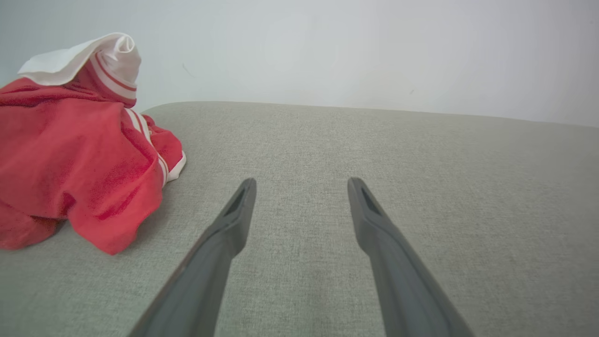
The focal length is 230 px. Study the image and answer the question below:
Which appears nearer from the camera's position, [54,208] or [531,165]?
[54,208]

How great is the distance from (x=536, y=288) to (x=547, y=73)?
695 millimetres

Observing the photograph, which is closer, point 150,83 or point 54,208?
point 54,208

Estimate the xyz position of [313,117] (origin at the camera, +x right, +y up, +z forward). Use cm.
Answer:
(2.2, 10.3, 38.2)

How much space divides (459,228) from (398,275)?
18.3 centimetres

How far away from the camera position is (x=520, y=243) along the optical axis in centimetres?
19.4

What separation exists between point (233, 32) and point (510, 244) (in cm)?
64.1

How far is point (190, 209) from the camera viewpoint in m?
0.213

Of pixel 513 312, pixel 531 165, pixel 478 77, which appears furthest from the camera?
pixel 478 77

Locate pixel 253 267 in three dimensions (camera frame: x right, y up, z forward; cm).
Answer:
(-3.7, -6.9, 17.5)

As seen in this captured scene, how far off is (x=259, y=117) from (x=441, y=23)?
49.1cm

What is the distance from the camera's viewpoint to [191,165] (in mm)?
263

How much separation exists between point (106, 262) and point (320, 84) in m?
0.568

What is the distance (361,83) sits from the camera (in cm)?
59.1

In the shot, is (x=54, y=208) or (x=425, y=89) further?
(x=425, y=89)

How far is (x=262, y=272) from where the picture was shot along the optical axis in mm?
172

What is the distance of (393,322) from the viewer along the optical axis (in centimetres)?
6.3

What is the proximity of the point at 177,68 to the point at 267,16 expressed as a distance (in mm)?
272

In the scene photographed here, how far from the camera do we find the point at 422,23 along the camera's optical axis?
51.0 centimetres

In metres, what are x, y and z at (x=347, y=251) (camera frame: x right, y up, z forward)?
(0.039, -0.060, 0.186)

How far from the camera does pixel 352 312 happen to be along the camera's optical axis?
0.510 feet

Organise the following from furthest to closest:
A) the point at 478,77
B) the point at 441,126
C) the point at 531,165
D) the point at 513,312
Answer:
1. the point at 478,77
2. the point at 441,126
3. the point at 531,165
4. the point at 513,312

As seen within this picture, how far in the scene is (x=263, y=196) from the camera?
0.227m
